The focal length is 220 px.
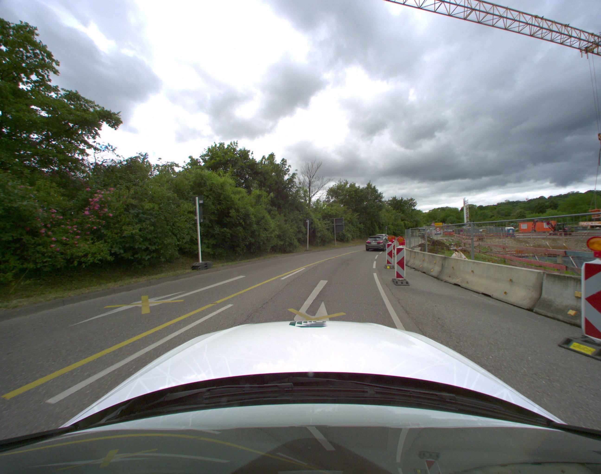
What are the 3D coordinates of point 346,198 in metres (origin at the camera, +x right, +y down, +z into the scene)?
(7.62, -6.75, 41.13)

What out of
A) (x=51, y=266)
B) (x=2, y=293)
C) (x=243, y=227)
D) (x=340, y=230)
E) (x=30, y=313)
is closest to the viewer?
(x=30, y=313)

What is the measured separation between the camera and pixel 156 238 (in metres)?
8.72

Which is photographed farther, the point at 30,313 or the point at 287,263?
the point at 287,263

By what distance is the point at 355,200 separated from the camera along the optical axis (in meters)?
41.9

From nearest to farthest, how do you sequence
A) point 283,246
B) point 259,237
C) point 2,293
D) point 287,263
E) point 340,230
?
point 2,293
point 287,263
point 259,237
point 283,246
point 340,230

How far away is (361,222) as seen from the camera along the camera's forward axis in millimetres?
40546

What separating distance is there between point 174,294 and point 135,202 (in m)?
3.60

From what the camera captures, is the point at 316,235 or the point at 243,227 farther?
the point at 316,235

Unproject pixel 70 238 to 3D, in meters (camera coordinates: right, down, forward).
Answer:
(-6.78, 0.09, 6.52)

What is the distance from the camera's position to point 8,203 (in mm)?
4868

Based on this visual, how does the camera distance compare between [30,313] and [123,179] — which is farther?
[123,179]

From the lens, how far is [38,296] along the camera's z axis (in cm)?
562

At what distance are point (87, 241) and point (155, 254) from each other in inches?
124

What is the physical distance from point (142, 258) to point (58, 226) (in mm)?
2350

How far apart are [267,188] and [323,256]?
9.49 m

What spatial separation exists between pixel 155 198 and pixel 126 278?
126 inches

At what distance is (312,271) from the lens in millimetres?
9801

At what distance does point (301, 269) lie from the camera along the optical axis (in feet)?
33.5

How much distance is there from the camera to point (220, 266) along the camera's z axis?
10219 millimetres

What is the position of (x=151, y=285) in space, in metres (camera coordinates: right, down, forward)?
(-4.66, 1.51, 6.81)

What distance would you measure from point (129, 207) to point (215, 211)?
161 inches

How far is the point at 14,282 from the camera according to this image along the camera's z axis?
5.80 meters
